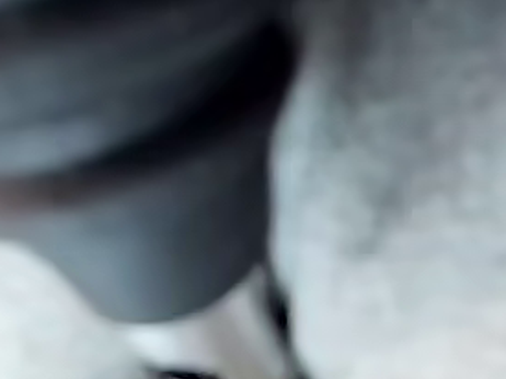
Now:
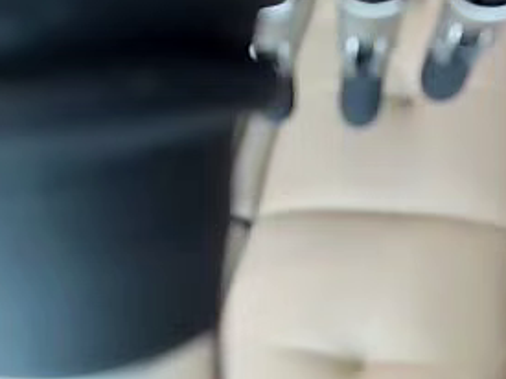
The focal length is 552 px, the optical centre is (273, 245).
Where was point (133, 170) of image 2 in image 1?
on the gripper
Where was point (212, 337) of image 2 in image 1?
on the gripper
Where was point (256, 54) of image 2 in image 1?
on the gripper
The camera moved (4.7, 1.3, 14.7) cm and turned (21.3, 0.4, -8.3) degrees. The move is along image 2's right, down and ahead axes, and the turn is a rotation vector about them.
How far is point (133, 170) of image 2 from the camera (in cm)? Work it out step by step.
Same point in image 1: it moves with the camera, so can't triangulate
Depth by eye ≈ 6.8 cm
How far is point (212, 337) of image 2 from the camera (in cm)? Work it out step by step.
Same point in image 1: it moves with the camera, so can't triangulate
Depth by eye ≈ 9.6 cm
